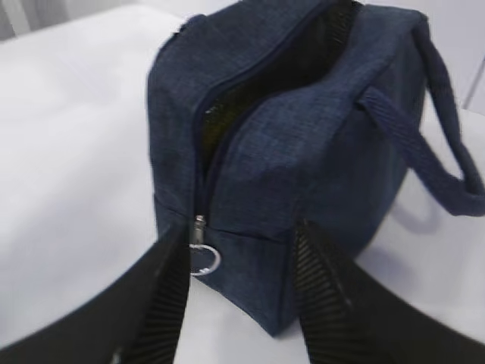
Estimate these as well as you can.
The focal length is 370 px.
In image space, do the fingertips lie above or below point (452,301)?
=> Above
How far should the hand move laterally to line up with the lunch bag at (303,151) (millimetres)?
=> Right 33 millimetres
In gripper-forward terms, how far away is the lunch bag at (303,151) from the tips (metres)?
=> 0.072 metres
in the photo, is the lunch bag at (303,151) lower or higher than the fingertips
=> Higher
